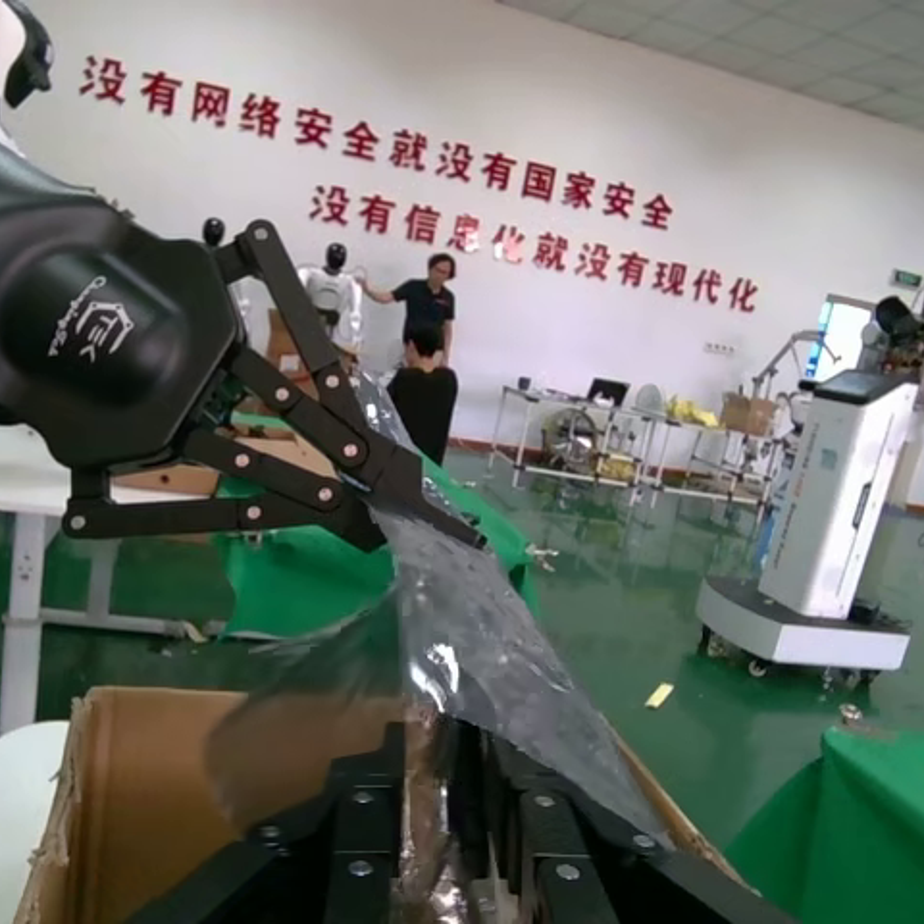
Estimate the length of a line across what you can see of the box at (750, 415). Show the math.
Physical span ≈ 34.1 cm
Edges: (725, 410), (772, 420)
Span in pixels = sqrt((772 - 725)^2 + (420 - 410)^2) = 48 px
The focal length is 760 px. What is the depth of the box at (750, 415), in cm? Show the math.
Distance = focal length * physical span / span in pixels = 760 * 34.1 / 48 = 539.9 cm
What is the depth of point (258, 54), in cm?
506.2
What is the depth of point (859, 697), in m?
2.80
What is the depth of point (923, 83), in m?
5.13
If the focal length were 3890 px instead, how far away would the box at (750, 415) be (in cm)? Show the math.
Distance = focal length * physical span / span in pixels = 3890 * 34.1 / 48 = 2763.5 cm
